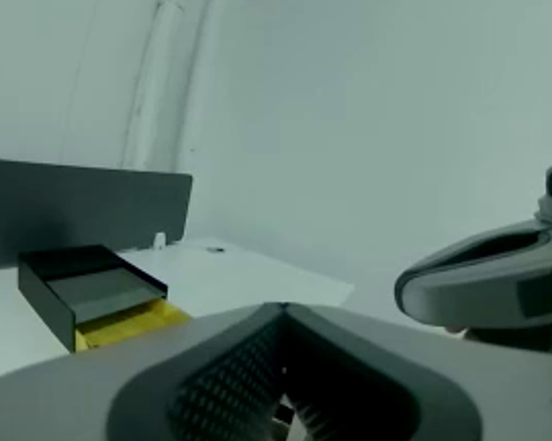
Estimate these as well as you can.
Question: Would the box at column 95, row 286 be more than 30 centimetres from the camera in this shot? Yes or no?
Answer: yes

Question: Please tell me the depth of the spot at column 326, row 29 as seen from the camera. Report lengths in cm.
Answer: 100.6 centimetres

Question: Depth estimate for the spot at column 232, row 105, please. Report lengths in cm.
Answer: 118.9 centimetres

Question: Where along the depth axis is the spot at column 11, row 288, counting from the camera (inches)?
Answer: 21.2 inches

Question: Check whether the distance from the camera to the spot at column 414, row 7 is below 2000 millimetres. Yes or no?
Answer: yes

